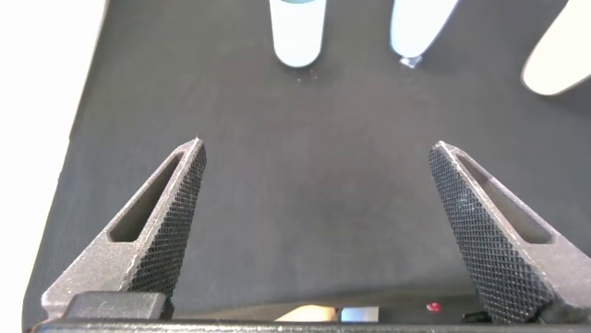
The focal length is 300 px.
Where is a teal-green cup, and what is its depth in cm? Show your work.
Position in the image: (298, 32)
Edges: (272, 34), (322, 34)
Size in pixels = 322 - 272 = 50 px
True size ≈ 6.6 cm
Depth = focal length × true size / size in pixels = 300 × 6.6 / 50 = 39.6 cm
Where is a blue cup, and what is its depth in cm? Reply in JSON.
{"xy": [420, 28], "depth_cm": 38.6}
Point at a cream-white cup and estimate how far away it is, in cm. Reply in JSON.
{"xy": [560, 60], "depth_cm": 35.7}
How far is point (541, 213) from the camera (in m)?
0.317
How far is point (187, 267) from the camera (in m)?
0.303
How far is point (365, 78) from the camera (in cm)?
42.3
